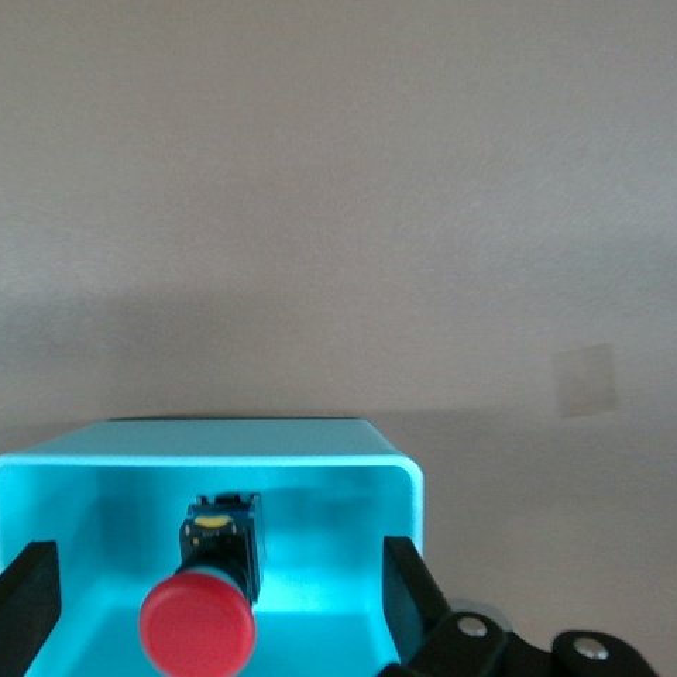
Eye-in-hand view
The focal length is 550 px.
(1) How far is the red button seen at [199, 624] laterally from where the fingertips are?
Solution: 0.8 cm to the left
(2) The cyan bin seen at [205, 442] within 2 cm of the fingers' ends? Answer yes or no.
Solution: No
(3) Along the gripper's pointing direction, how far is the fingertip plane from the red button seen at [199, 624]?
Solution: 0.5 cm
(4) tell me up or down in the wrist image to point at the red button seen at [199, 624]
Solution: Down
